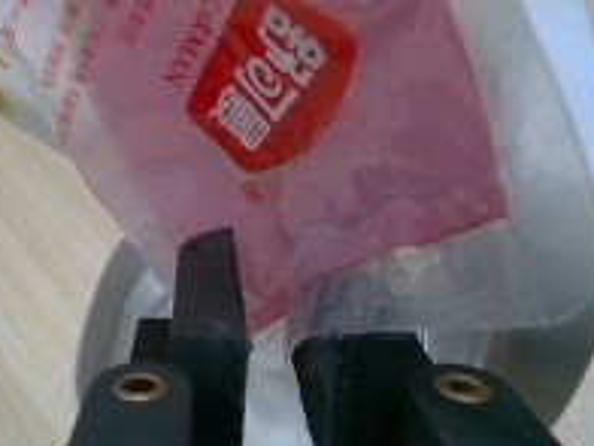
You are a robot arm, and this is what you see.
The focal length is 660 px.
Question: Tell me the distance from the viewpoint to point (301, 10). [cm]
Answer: 7.7 centimetres

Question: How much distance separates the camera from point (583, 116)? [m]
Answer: 0.073 metres

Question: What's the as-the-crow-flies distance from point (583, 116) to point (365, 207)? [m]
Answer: 0.025 metres

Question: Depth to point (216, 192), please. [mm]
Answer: 98 millimetres

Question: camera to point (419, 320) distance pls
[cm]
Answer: 8.2 centimetres

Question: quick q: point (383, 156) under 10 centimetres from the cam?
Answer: Yes

